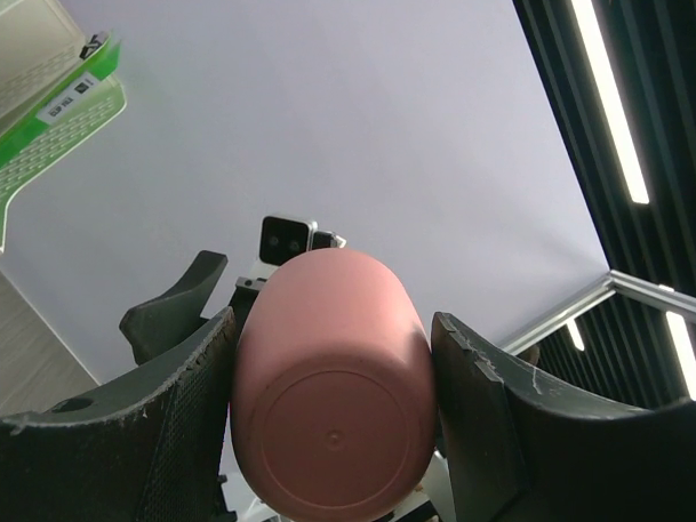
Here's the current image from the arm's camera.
Give the depth of the spot at (377, 414) relative to the camera. Give it in millimeters. Digits only.
115
What's the depth of the spot at (551, 488) in this frame in millimeters? Digits only.
65
Estimate the real-world distance between the spot at (326, 326) and the spot at (650, 316). Give it in millimeters. Digits only.
3545
Which has more distance from the camera: the spot at (24, 324) or the spot at (170, 282)?
spot at (170, 282)
how far away is the spot at (225, 104) from the camera in this shot
Give it in millimeters. Digits only.
711
Is the spot at (650, 316) less than 6000 mm out from the lens? Write 1 for yes and 0 for no.
1
Give the depth of the spot at (326, 326) relative to the camera. Give it in millimeters. Digits only.
121
